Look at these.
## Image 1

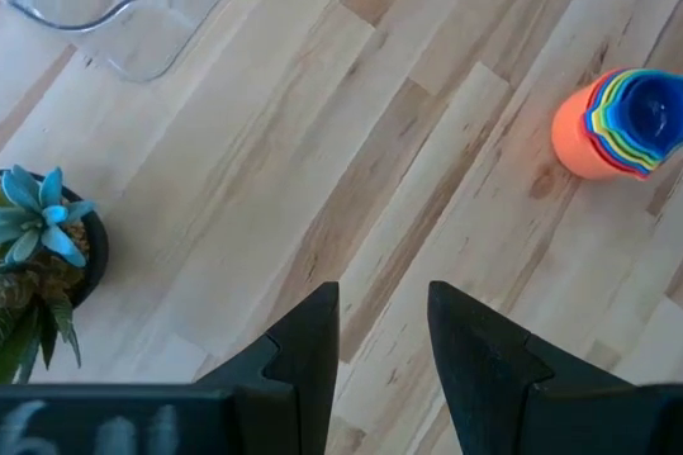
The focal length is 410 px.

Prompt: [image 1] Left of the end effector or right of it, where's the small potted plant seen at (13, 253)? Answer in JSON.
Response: {"answer": "left"}

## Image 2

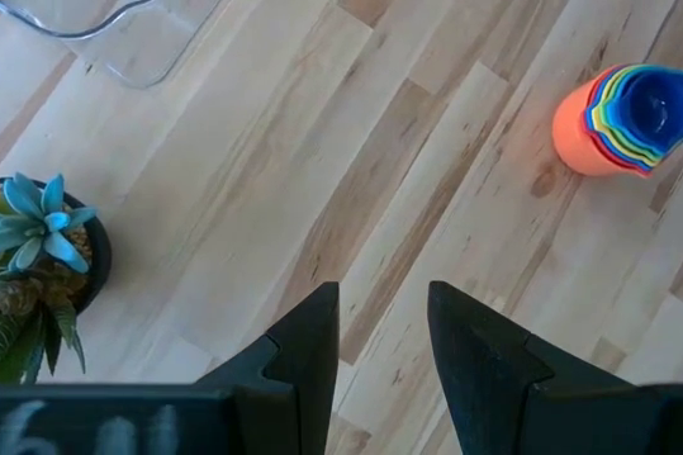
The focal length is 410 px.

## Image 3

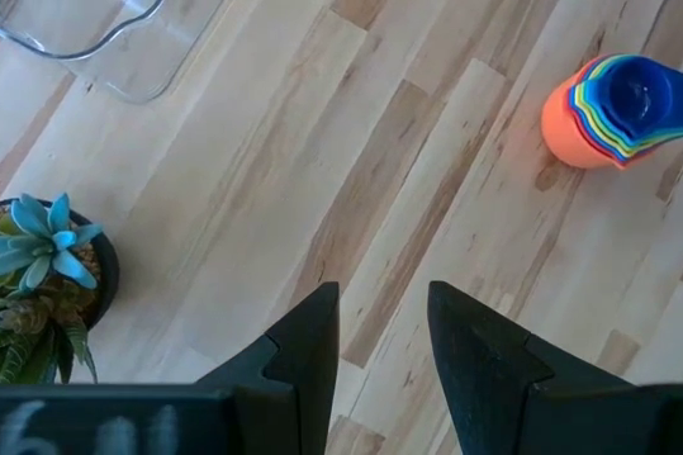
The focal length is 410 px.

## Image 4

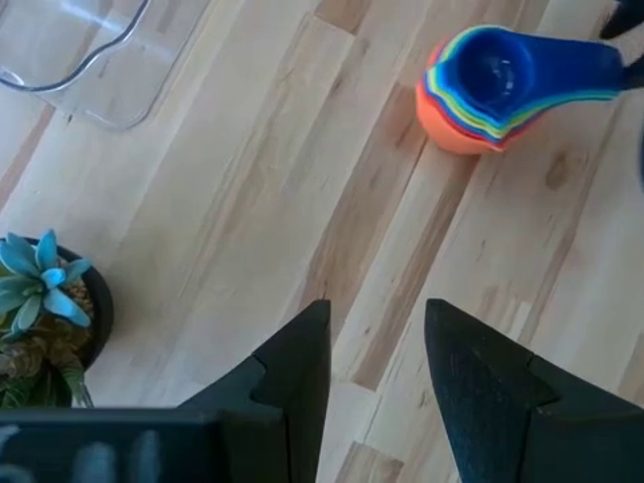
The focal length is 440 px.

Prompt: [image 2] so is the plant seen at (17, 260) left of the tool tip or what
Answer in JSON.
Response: {"answer": true}

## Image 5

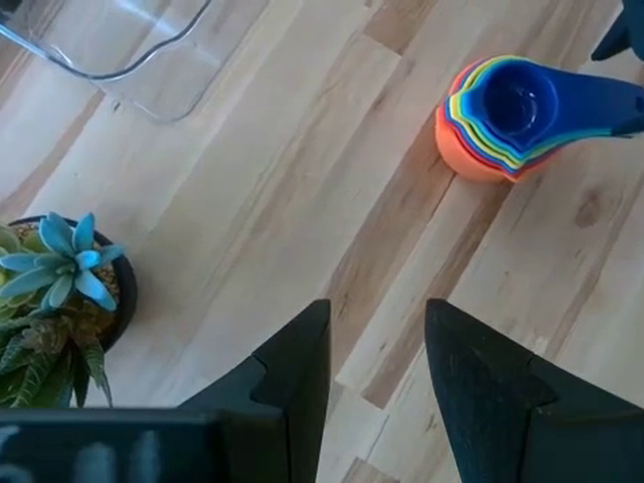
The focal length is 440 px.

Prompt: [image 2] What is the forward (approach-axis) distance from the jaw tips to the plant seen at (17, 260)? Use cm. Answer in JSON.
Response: {"answer_cm": 9.6}

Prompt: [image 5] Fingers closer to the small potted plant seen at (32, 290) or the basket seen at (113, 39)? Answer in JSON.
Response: {"answer": "small potted plant"}

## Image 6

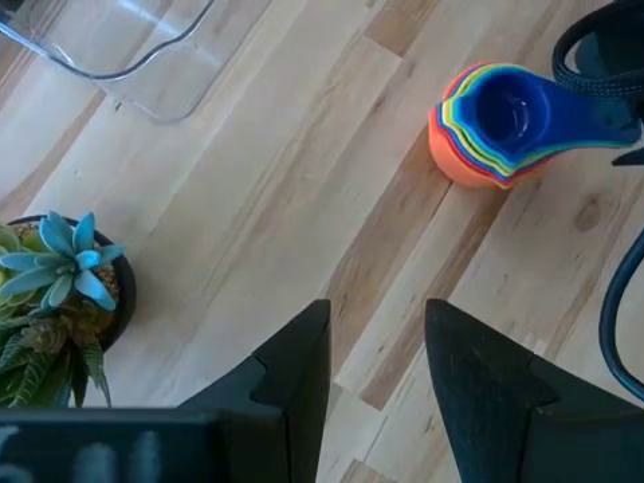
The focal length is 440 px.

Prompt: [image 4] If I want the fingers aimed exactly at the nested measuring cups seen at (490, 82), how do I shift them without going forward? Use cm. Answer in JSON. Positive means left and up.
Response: {"left_cm": -8.2, "up_cm": 5.9}

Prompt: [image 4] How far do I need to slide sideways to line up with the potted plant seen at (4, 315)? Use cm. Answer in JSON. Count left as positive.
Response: {"left_cm": 20.0}

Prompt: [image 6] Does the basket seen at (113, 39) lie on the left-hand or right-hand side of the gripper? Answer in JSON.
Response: {"answer": "left"}

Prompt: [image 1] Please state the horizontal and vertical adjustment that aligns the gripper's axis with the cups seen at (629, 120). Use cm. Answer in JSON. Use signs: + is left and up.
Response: {"left_cm": -19.2, "up_cm": 3.0}

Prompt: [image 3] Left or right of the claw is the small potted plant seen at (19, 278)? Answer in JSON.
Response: {"answer": "left"}

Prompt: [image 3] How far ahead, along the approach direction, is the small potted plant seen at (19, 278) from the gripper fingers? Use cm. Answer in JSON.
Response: {"answer_cm": 11.3}

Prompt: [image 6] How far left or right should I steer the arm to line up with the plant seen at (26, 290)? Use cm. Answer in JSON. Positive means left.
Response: {"left_cm": 19.1}

